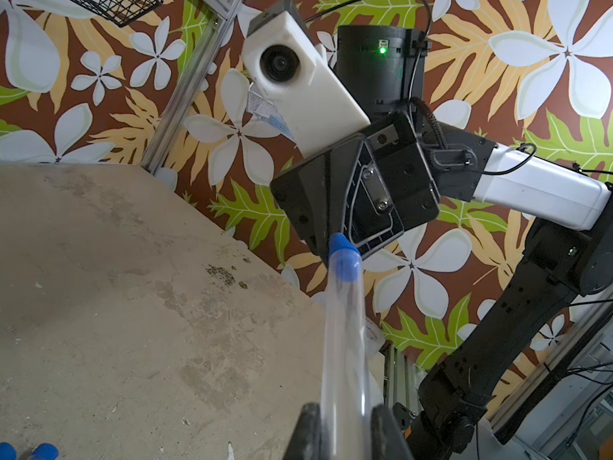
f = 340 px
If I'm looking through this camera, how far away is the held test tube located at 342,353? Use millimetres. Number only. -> 106
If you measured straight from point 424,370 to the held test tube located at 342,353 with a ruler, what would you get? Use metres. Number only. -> 0.810
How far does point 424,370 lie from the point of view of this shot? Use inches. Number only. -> 31.9
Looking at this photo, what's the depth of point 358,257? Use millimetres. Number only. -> 146
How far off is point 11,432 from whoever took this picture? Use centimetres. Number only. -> 30.2
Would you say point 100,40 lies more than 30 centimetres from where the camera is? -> Yep.
